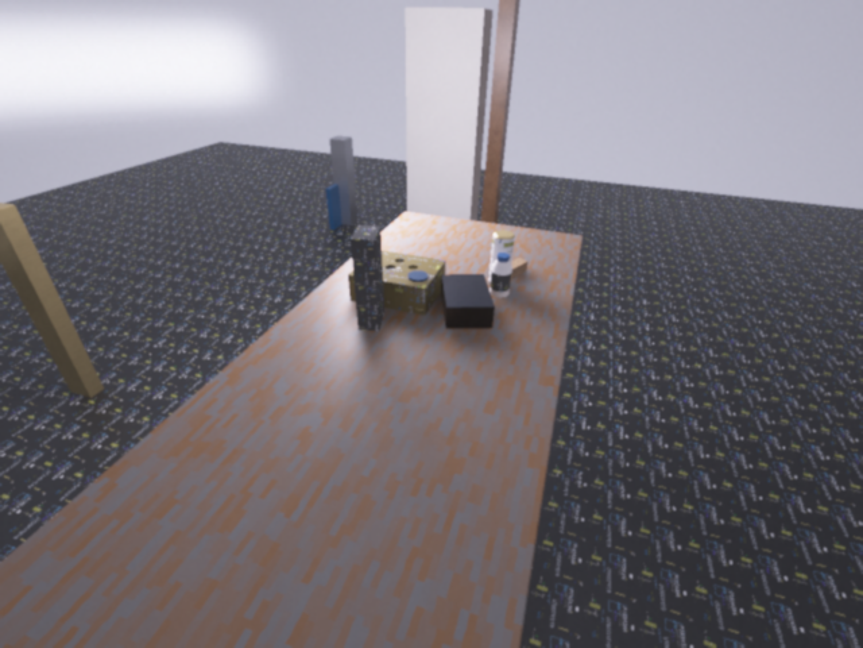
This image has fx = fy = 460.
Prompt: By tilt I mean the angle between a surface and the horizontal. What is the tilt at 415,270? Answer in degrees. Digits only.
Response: 6

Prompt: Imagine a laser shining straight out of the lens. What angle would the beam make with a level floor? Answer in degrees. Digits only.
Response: 33

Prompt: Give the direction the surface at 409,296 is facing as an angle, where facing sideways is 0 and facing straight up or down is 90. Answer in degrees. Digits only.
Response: 0

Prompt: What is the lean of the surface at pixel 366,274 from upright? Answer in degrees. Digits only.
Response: 0

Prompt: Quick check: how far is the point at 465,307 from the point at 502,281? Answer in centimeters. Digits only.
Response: 17.3

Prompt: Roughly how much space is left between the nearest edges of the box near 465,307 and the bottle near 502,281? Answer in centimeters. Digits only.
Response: 2.0

